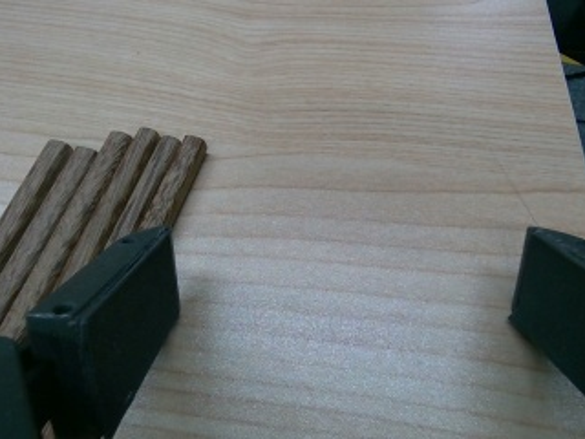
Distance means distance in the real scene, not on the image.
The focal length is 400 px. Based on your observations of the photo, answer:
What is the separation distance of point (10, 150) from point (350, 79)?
0.114m

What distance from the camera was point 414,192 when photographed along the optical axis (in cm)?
11.5

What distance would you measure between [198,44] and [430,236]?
0.110m

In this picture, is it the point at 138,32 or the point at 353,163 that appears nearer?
the point at 353,163

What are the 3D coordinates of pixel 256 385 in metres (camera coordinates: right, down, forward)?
(-0.008, 0.039, 0.093)

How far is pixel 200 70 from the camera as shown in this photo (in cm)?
14.3

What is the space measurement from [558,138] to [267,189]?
9.4 centimetres

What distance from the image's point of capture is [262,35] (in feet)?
0.495

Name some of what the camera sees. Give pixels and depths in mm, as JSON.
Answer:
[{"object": "chopsticks", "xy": [79, 227], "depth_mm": 108}]

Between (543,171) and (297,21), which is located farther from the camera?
(297,21)

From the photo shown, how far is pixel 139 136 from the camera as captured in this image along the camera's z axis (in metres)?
0.121

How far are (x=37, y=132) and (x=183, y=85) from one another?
4.9 cm

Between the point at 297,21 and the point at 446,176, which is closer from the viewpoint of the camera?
the point at 446,176

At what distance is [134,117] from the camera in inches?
5.27

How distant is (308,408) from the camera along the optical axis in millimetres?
90

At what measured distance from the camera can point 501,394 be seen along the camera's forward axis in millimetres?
89

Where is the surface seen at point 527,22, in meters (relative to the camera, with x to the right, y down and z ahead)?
(0.091, -0.076, 0.149)

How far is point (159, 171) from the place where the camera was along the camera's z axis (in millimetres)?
116
